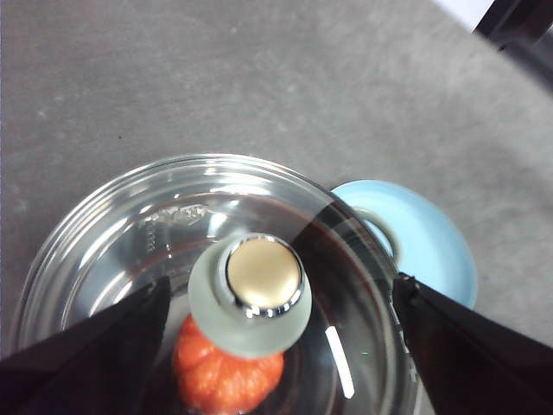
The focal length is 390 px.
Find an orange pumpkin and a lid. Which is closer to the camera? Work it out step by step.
Orange pumpkin: at (219, 384), depth ≈ 25.5 cm
Lid: at (295, 274), depth ≈ 20.7 cm
Comparison: 20.7 < 25.5
Closer: lid
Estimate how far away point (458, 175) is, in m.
0.601
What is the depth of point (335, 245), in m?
0.320
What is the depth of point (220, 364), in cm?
26.1
